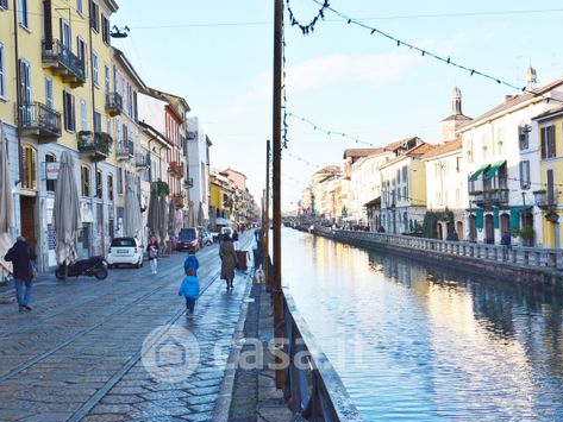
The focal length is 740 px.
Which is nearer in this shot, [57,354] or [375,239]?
[57,354]

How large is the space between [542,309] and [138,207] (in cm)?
1940

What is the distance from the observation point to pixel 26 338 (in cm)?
1194

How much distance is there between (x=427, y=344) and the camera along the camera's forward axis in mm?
17499

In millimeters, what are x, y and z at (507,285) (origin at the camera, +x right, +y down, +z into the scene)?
(9450, 3138, 31455)

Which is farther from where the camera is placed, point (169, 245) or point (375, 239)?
point (375, 239)

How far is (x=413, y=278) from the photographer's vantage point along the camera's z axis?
37.3 m

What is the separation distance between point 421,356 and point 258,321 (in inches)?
163

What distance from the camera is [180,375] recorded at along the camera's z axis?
29.2 feet

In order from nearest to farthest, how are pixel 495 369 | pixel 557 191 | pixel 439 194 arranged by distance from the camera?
pixel 495 369 → pixel 557 191 → pixel 439 194

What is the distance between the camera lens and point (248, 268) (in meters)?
33.2

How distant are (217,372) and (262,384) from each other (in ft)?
3.91

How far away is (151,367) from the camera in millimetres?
9295

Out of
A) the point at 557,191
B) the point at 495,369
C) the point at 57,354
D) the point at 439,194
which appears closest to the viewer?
the point at 57,354

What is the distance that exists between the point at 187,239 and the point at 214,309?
37512 mm

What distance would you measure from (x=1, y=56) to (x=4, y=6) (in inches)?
73.0

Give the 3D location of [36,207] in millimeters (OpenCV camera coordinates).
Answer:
(-9506, -137, 28526)

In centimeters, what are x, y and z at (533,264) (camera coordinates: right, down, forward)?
(1025, 218, 3063)

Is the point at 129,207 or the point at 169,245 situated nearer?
the point at 129,207

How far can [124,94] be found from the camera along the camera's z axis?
48.9 m

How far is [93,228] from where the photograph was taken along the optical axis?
124 feet

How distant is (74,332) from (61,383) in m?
4.35

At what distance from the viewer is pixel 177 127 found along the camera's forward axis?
255ft
